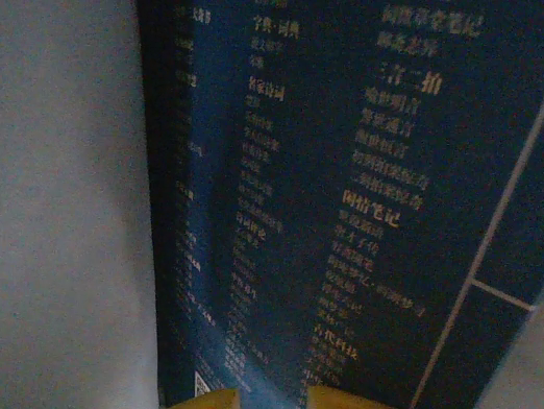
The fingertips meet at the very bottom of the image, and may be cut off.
The gap between the jaw tips and the dark blue book seen at 350,209 is about 0.049 m.
